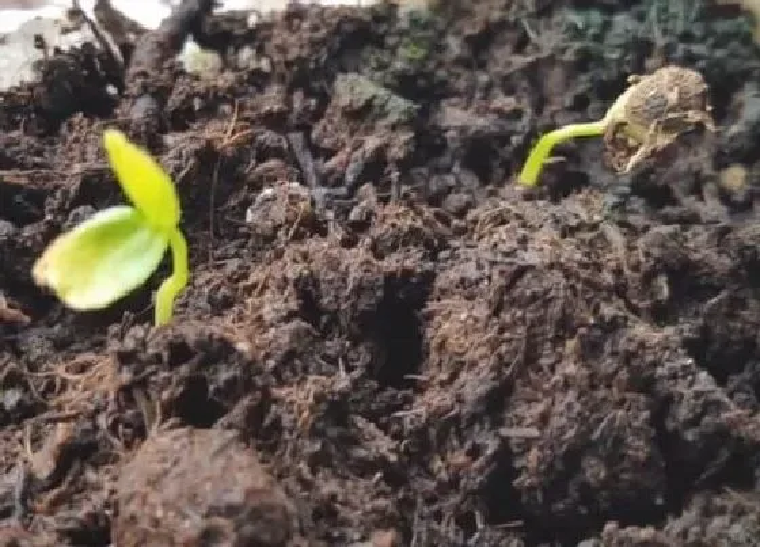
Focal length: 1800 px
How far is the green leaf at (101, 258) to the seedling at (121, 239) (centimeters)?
Roughly 0.3 cm.
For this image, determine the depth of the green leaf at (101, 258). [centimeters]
It's roughly 19.9 cm from the lens.
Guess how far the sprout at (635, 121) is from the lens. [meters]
Estimated at 0.233 m.
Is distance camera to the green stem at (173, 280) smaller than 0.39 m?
yes
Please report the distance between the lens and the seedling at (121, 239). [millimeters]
The seedling at (121, 239) sits about 201 mm away.
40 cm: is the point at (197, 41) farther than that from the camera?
no
